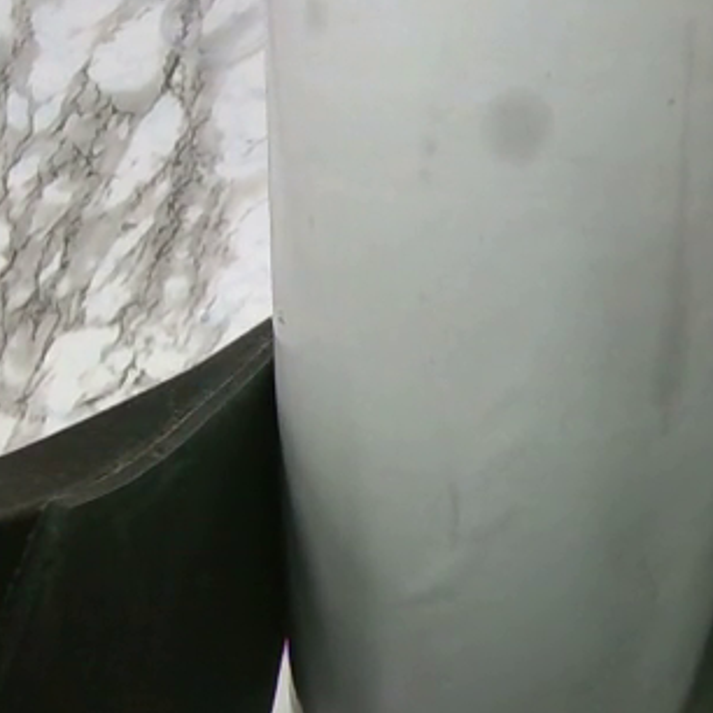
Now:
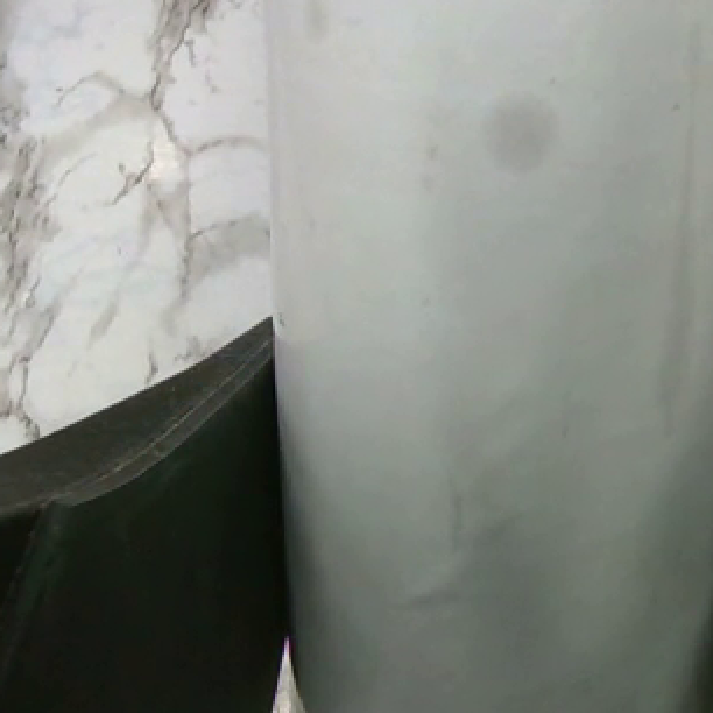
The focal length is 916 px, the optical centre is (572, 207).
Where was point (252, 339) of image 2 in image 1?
on the gripper
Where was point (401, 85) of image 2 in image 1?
moved
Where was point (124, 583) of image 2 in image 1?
on the gripper
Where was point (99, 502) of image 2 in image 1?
on the gripper
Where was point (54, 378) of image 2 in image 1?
hidden
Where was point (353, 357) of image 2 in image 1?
moved
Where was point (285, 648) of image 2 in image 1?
on the gripper
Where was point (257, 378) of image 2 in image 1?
on the gripper
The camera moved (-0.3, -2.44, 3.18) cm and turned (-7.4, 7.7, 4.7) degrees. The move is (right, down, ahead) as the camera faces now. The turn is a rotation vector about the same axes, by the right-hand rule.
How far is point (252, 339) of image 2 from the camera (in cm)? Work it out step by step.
Match in image 1: it moves with the camera, so can't triangulate
Depth by eye ≈ 12.5 cm
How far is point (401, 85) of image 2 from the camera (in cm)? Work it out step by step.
Match in image 1: it moved, so can't triangulate
Depth by eye ≈ 8.0 cm
